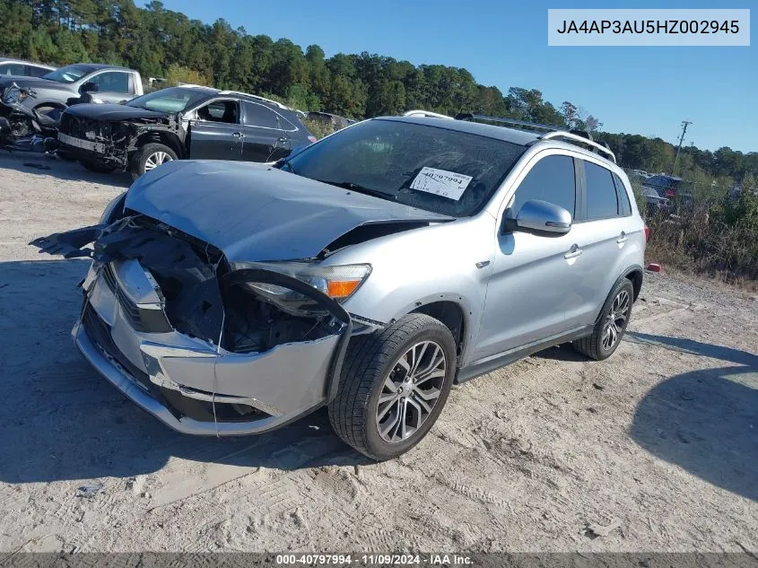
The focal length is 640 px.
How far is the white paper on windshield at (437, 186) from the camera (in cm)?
411.3
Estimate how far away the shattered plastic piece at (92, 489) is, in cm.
294.9
